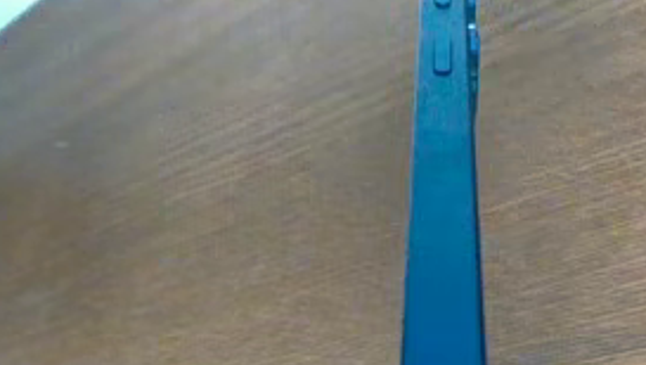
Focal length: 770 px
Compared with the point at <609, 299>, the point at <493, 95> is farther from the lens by 65mm.
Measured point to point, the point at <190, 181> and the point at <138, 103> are 96mm apart.
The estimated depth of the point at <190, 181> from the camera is 447mm.
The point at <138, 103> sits 518mm from the camera.
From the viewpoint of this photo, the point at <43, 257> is 544mm away.
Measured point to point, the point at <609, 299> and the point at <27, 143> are 495mm apart.
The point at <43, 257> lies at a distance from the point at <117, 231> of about 86mm.
